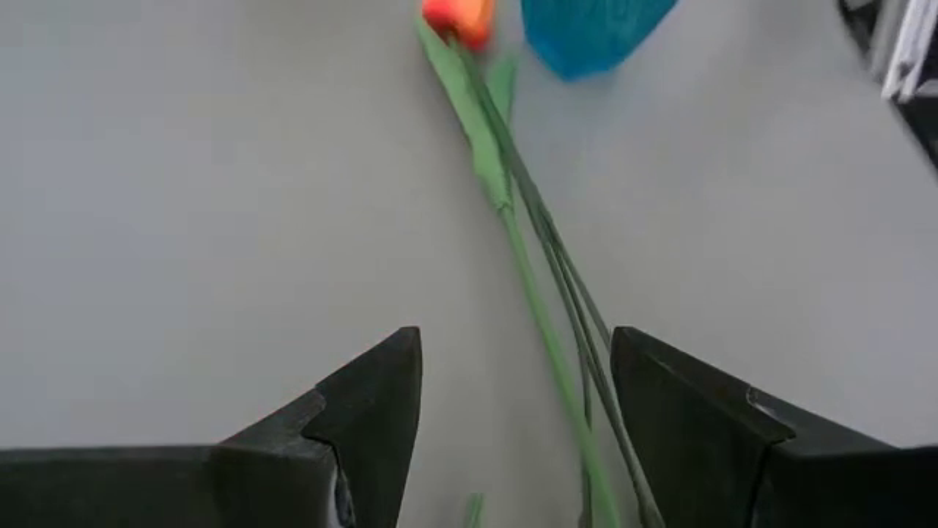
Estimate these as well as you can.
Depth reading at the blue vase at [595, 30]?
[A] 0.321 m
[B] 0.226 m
B
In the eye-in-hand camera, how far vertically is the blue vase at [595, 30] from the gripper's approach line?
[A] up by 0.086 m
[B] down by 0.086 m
A
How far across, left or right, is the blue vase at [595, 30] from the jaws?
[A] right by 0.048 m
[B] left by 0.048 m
A
